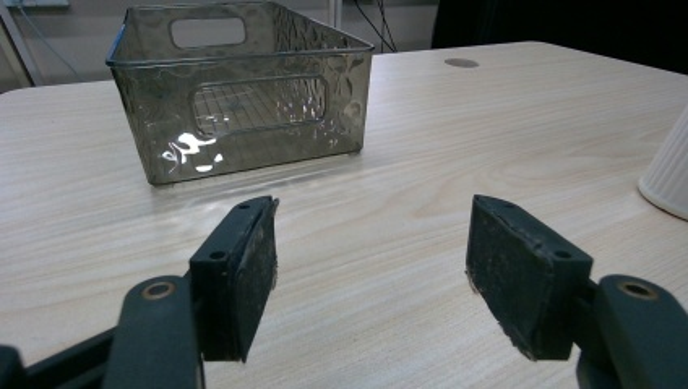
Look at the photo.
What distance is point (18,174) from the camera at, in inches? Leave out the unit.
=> 9.2
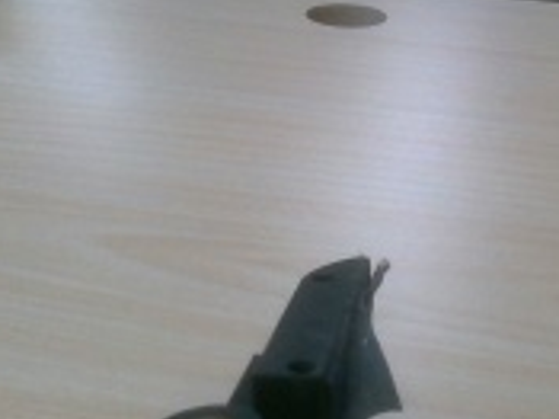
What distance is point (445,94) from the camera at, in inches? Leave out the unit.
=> 13.6
